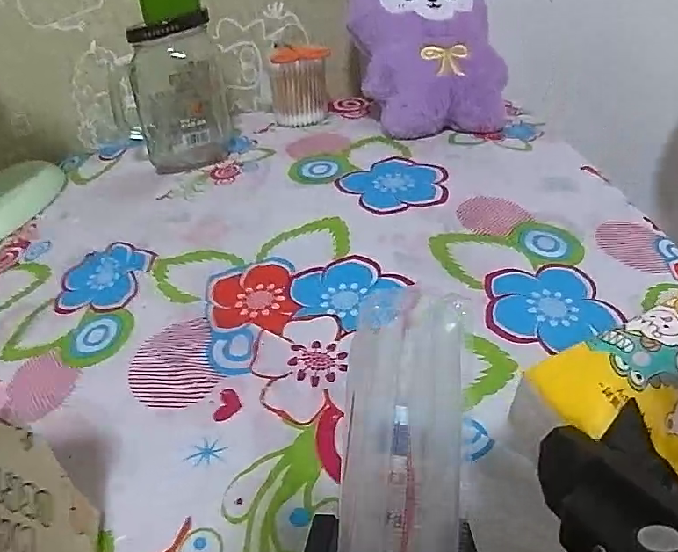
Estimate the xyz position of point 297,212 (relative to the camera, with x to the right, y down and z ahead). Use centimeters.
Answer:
(-3.0, -4.6, 38.4)

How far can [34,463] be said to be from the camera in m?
0.156

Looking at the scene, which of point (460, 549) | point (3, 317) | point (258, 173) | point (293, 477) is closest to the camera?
point (460, 549)

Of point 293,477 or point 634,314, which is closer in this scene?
point 293,477

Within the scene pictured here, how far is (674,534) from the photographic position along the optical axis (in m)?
0.057

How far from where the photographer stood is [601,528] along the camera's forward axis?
71mm

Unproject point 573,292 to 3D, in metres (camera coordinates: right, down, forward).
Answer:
(0.132, 0.005, 0.288)

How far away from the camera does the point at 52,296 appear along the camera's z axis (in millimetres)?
341

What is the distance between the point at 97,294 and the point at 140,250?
0.165 feet

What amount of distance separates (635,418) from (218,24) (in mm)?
566

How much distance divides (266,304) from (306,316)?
0.087 ft

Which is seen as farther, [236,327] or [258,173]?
[258,173]

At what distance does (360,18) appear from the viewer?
480 millimetres

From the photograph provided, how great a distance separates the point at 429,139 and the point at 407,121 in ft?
0.083

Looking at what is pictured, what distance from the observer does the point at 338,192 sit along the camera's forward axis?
0.405 m

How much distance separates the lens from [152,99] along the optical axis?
0.431 meters

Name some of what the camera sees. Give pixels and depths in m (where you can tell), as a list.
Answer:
- clear plastic pack [401,526]
- counter [467,174]: 0.414 m

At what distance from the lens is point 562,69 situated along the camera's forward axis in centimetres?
60.8
